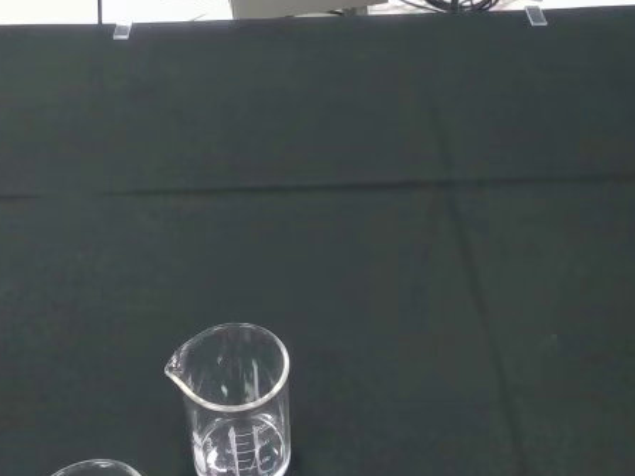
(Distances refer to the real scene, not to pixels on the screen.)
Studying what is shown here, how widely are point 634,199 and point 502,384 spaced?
0.861 feet

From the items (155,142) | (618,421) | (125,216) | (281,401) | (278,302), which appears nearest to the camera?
(281,401)

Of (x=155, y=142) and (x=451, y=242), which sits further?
(x=155, y=142)

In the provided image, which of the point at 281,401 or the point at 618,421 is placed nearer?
the point at 281,401

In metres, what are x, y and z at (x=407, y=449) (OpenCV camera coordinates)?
(0.061, 0.143, 0.588)

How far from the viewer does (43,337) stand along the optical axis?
0.663 meters

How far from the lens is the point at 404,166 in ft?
2.708

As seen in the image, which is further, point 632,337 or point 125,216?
point 125,216

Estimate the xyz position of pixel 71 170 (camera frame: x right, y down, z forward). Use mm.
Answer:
(-233, -64, 820)

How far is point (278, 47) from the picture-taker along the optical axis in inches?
39.28

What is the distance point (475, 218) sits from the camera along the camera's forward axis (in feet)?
2.521

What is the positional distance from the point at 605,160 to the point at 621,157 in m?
0.016

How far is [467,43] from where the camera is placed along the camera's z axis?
39.48 inches

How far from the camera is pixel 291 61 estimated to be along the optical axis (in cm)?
97.3

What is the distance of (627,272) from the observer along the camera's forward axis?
716 mm

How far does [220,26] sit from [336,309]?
488 mm

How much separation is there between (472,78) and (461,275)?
1.036 ft

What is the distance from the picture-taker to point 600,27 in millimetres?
1031

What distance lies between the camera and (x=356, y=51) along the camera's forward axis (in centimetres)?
98.9

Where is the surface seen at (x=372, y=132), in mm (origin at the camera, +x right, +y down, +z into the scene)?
(55, -106, 868)

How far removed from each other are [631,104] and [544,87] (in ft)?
0.292

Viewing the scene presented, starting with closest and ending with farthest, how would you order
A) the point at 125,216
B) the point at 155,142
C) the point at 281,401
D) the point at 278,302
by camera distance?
the point at 281,401
the point at 278,302
the point at 125,216
the point at 155,142

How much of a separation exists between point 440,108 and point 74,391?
1.566ft
